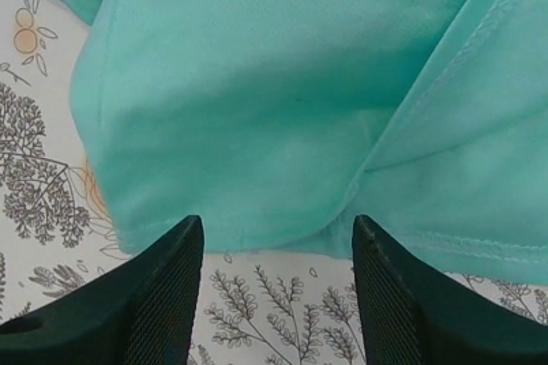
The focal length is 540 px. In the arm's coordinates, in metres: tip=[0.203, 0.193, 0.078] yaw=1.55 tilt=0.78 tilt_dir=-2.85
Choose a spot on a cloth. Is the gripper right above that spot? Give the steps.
Cloth: at (349, 22)
Where the gripper would land: (326, 186)
Gap right in the image ~ 0.014 m
Gap up in the image ~ 0.059 m
Image right, in the arm's axes = (cos(yaw), sin(yaw)) = (cos(1.55), sin(1.55)) = (0.021, 1.000)
Image up, in the arm's axes = (-sin(yaw), cos(yaw)) = (-1.000, 0.021)
Move = gap right * image right + gap up * image up = 0.014 * (0.021, 1.000) + 0.059 * (-1.000, 0.021) = (-0.059, 0.015) m
Goal = tip + move = (0.203, 0.193) + (-0.059, 0.015) = (0.144, 0.208) m
Distance to move = sqrt((-0.059)**2 + 0.015**2) = 0.061 m
Lined up (within 0.02 m)? 0.061 >= 0.02, so no
